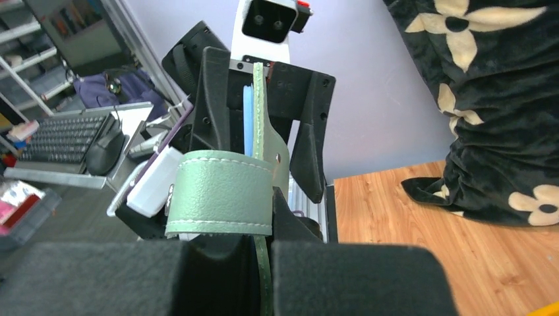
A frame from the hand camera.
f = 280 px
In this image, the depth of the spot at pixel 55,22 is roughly five hundred eighty millimetres.
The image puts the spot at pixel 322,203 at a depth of seven hundred forty-four millimetres.
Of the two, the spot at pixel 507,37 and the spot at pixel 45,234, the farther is the spot at pixel 45,234.
